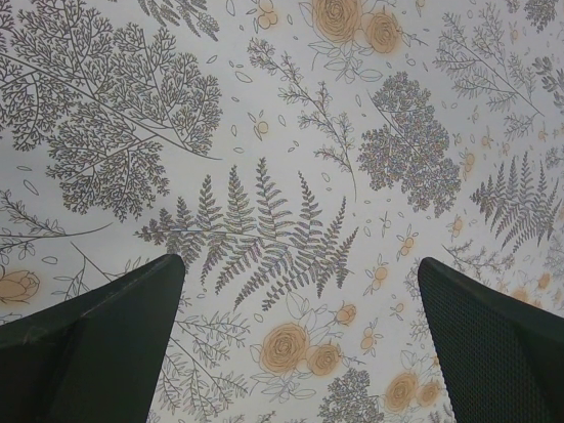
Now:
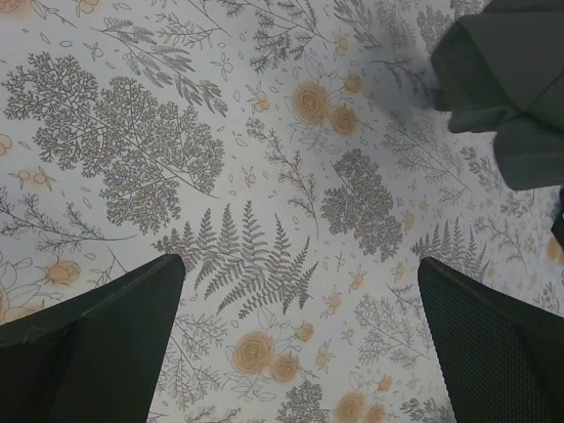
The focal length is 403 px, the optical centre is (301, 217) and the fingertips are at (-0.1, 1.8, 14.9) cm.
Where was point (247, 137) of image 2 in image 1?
[251, 68]
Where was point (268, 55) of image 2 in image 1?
out of view
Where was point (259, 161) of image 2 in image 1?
[271, 101]
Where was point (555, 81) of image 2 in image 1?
out of view
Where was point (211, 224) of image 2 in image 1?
[213, 197]
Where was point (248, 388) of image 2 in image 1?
[281, 388]
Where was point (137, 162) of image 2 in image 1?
[95, 120]
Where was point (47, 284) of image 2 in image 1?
out of view
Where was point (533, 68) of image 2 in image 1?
out of view
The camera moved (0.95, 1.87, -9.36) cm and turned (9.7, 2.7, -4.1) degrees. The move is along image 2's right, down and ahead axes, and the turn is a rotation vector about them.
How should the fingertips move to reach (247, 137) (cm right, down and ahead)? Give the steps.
In image 1: (251, 68)
Lens distortion: small
With the camera's turn undone = (251, 68) rotated by (-9.7, -2.7, 4.1) degrees = (242, 137)
Disparity in x = 242 - 247 = -5 px, too small to triangulate
Estimated depth ≈ 34.5 cm
Right of the camera = (x - centre x) * depth / focal length = (247 - 301) * 34.5 / 403 = -4.6 cm
Down from the camera = (y - centre y) * depth / focal length = (137 - 217) * 34.5 / 403 = -6.8 cm
From the fingertips = (right, down, depth) - fingertips = (-4.6, -6.8, 34.5) - (-0.1, 1.8, 14.9) = (-4.5, -8.6, 19.6) cm
If I closed now, would that point be between the fingertips? no
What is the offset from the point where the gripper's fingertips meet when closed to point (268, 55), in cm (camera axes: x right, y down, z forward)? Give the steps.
In image 1: out of view, so can't triangulate
Estimated depth ≈ 34.9 cm
Right of the camera = (x - centre x) * depth / focal length = (268 - 301) * 34.9 / 403 = -2.9 cm
Down from the camera = (y - centre y) * depth / focal length = (55 - 217) * 34.9 / 403 = -14.0 cm
From the fingertips = (right, down, depth) - fingertips = (-2.9, -14.0, 34.9) - (-0.1, 1.8, 14.9) = (-2.8, -15.8, 20.0) cm
If I closed now, would that point be between the fingertips? no
